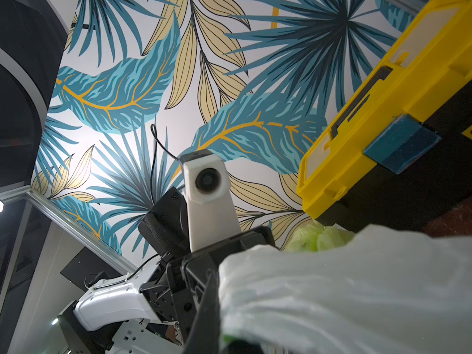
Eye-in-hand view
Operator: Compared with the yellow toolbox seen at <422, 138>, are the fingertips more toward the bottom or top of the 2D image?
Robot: Bottom.
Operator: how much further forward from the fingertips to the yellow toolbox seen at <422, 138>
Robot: Around 19.8 centimeters.
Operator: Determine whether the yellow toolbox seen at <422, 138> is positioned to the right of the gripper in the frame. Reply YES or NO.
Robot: YES.
